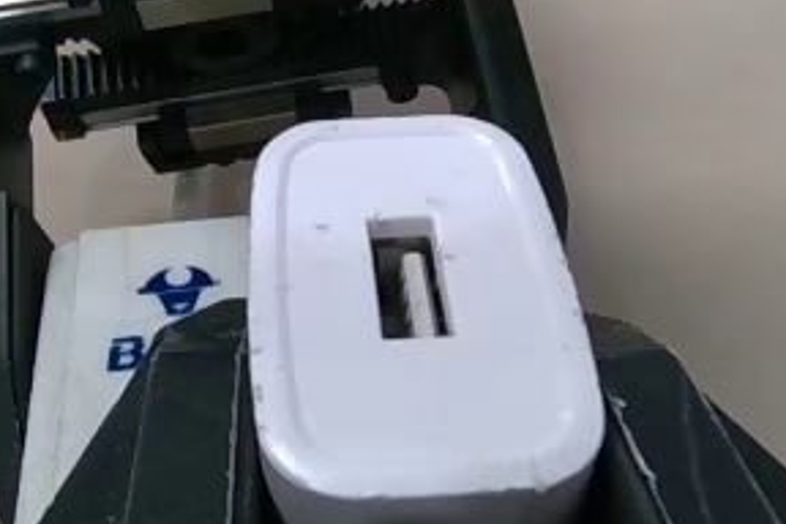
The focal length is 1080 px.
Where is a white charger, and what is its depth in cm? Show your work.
Location: (421, 372)
Edge pixels: (264, 466), (601, 438)
Size in pixels = sqrt((601 - 264)**2 + (466 - 438)**2) = 338 px
Actual size ~ 2.1 cm
Distance from the camera = focal length * actual size / size in pixels = 1080 * 2.1 / 338 = 6.7 cm
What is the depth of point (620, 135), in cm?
22.6
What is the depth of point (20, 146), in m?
0.158
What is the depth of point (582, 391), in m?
0.070
